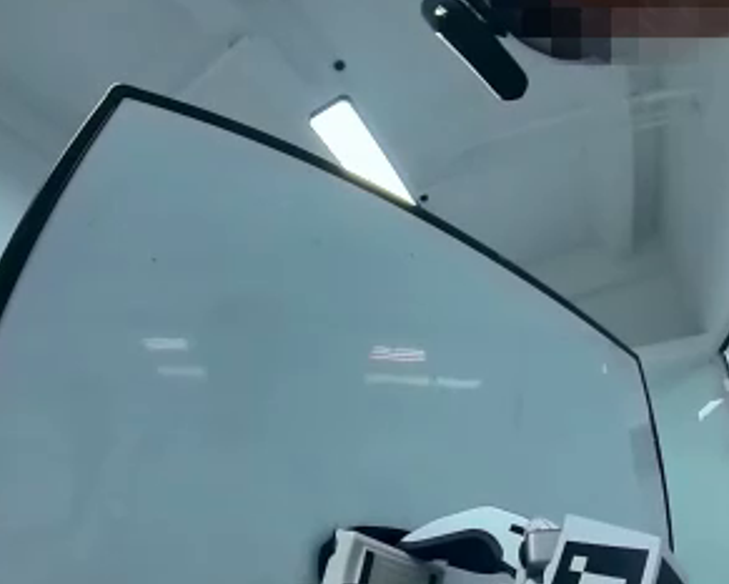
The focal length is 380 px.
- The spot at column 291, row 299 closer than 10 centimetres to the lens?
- No.
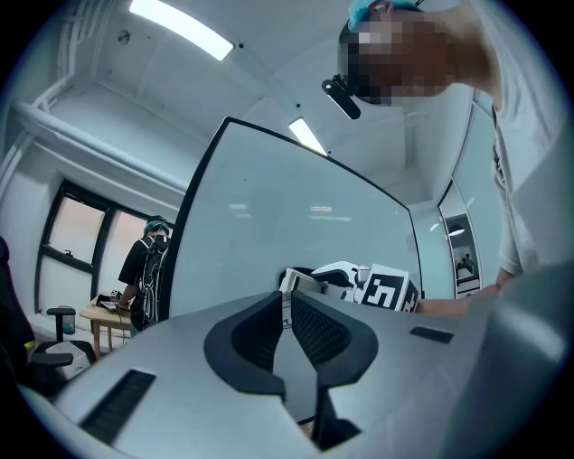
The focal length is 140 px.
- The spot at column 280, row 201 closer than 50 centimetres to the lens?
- Yes.
